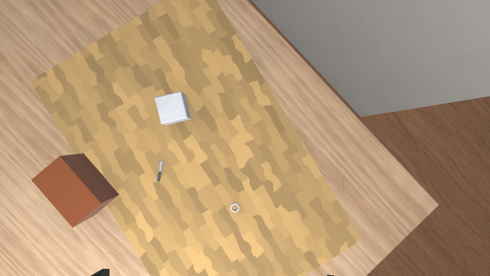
Can you tell how far the point at (252, 94) is from the camera in centimeters?
Approximately 45.9 centimeters
Can you tell how far the nut at (237, 209) is from the camera in centimeters?
Approximately 45.3 centimeters
Q: distance between the point at (441, 201) and the bolt at (160, 169) in centimeters?
Approximately 130.3 centimeters
